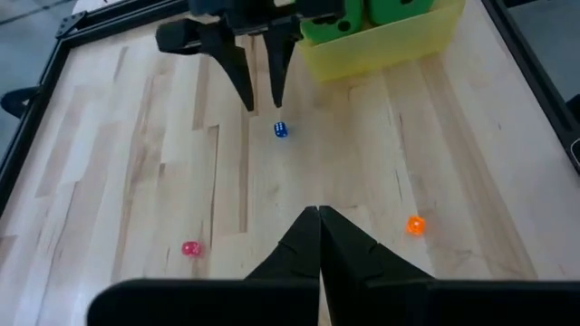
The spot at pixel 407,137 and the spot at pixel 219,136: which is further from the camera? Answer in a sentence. That's the spot at pixel 219,136.
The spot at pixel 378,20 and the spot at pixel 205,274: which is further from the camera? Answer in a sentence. That's the spot at pixel 378,20.
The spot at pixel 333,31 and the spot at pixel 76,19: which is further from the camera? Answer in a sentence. That's the spot at pixel 76,19.
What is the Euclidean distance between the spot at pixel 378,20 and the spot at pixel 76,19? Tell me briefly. Somewhere around 63 cm.
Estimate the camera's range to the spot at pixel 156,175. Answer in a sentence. It's about 39 cm away.
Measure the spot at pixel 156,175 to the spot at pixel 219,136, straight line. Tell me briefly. 10 cm or so.
